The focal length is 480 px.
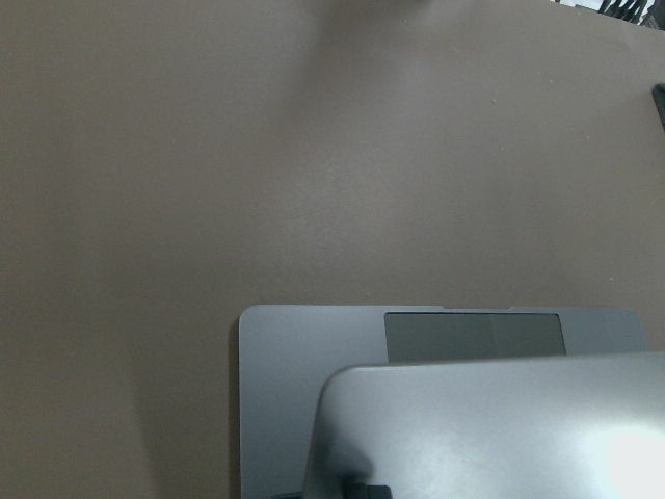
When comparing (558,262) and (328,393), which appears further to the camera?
(558,262)

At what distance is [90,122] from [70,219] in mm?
55

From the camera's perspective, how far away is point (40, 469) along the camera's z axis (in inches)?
7.98

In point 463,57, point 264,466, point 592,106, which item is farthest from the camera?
point 592,106

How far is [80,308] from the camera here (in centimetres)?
22.6

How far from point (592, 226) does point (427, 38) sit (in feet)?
0.627

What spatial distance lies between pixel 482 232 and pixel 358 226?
0.305 feet

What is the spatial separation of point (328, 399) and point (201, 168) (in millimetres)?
165

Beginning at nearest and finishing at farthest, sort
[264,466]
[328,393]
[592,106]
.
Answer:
[328,393], [264,466], [592,106]

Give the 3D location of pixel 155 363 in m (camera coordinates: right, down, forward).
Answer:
(-0.085, 0.053, 0.231)

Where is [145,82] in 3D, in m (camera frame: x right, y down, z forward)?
(-0.105, -0.095, 0.270)

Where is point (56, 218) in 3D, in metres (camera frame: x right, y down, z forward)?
(-0.133, -0.016, 0.233)

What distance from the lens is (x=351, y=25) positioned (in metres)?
0.339

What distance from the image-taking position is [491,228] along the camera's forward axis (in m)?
0.334

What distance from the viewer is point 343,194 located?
0.297 meters

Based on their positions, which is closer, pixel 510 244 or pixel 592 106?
pixel 510 244

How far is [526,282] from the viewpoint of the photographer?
0.332 m

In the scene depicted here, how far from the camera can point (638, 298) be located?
1.206 feet

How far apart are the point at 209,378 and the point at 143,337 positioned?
1.47 inches

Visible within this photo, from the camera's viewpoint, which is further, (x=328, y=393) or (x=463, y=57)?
(x=463, y=57)

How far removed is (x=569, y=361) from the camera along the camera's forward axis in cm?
17.1

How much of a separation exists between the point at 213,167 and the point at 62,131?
3.00 inches

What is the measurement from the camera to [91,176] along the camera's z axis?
0.245 m
